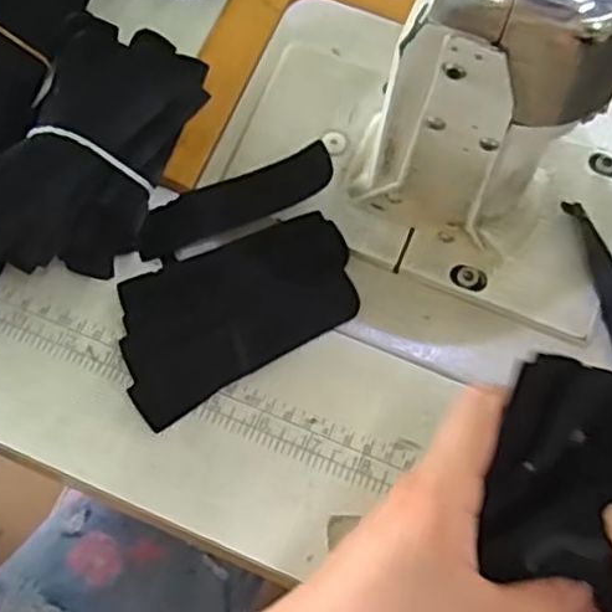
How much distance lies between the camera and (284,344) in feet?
1.195

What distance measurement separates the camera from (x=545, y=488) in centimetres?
27.2

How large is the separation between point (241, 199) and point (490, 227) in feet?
0.405

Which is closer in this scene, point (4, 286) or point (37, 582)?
point (4, 286)

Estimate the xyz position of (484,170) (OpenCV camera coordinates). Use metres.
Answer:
(0.071, -0.054, 0.301)

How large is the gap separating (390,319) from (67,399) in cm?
15.9

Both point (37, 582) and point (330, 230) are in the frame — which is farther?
point (37, 582)

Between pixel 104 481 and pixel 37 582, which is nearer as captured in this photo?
pixel 104 481

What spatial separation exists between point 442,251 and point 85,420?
0.618 feet

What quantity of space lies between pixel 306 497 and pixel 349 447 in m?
0.031

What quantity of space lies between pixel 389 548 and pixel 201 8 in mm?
344

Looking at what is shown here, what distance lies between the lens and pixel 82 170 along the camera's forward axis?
1.136 ft

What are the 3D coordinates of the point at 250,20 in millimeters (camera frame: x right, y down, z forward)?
(-31, -160, 424)

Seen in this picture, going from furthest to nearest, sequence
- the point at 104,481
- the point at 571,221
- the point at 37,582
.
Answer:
the point at 37,582
the point at 571,221
the point at 104,481

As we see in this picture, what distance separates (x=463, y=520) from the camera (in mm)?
261

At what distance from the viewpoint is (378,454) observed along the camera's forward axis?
0.347 m

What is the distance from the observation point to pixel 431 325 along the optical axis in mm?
372

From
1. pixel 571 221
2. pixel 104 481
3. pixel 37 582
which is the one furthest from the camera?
pixel 37 582

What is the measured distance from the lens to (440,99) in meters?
0.273

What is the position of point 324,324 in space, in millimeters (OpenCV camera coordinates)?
(9, 9, 370)

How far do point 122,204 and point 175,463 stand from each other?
0.127 m

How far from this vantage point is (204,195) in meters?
0.384

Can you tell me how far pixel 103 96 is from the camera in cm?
34.6
